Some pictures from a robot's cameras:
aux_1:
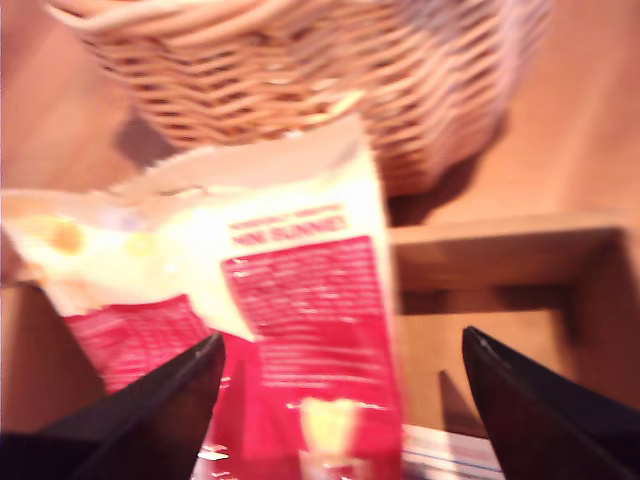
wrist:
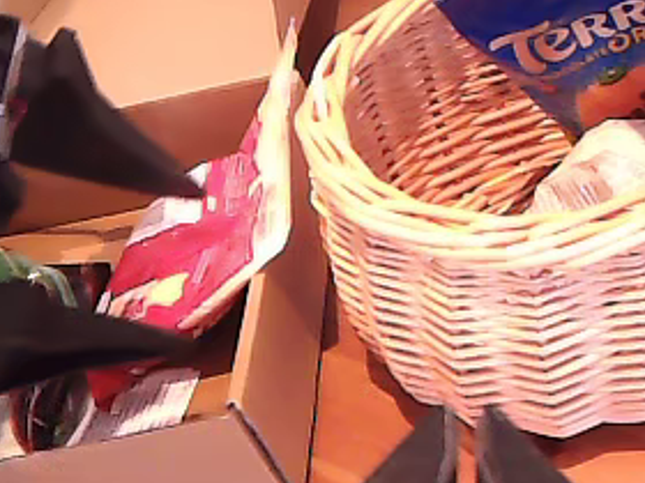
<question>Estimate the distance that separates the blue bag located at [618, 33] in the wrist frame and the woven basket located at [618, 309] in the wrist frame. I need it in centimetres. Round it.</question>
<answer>~11 cm</answer>
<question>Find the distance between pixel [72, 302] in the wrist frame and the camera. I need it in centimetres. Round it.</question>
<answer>~49 cm</answer>
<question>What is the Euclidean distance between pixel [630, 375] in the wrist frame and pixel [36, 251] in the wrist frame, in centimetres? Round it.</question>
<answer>~35 cm</answer>
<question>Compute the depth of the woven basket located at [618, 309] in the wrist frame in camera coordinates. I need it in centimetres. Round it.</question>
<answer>~31 cm</answer>
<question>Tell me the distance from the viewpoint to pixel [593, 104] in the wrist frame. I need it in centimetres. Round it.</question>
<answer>~40 cm</answer>
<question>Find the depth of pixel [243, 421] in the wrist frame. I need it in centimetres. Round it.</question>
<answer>~37 cm</answer>
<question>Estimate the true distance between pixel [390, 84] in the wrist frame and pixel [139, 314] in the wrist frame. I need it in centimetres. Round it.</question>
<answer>~14 cm</answer>
